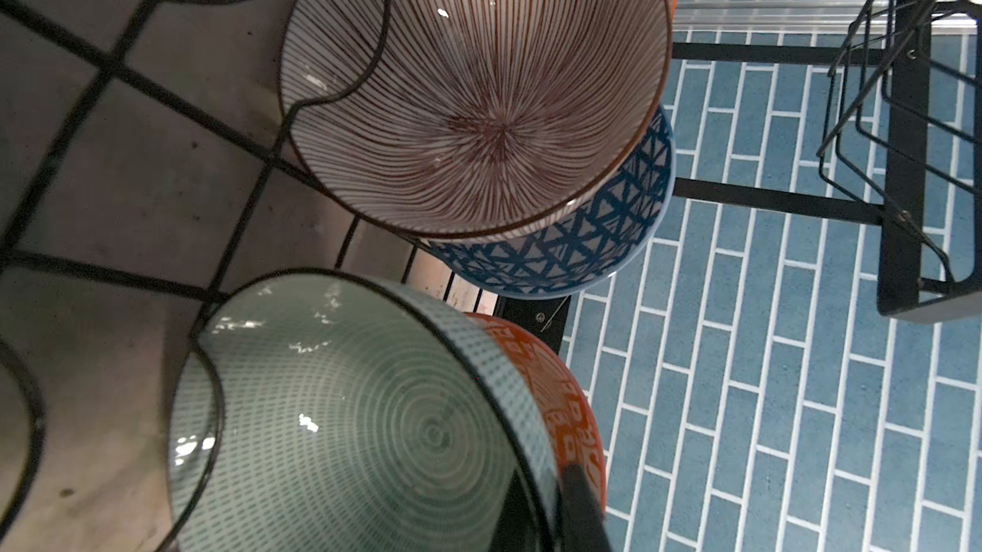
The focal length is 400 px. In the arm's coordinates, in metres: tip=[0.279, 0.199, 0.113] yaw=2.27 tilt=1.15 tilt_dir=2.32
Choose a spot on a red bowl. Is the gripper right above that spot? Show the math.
Red bowl: at (571, 407)
Where the gripper would land: (311, 388)
Offset right in the image ~ 0.051 m
Offset up in the image ~ -0.026 m
Image right, in the arm's axes = (cos(yaw), sin(yaw)) = (cos(2.27), sin(2.27)) = (-0.644, 0.765)
Image up, in the arm's axes = (-sin(yaw), cos(yaw)) = (-0.765, -0.644)
Move = offset right * image right + offset up * image up = 0.051 * (-0.644, 0.765) + (-0.026) * (-0.765, -0.644) = (-0.013, 0.056) m
Goal = tip + move = (0.279, 0.199) + (-0.013, 0.056) = (0.266, 0.255) m
Length of the move = sqrt((-0.013)**2 + 0.056**2) = 0.057 m
Lined up (within 0.02 m)? 0.057 >= 0.02, so no
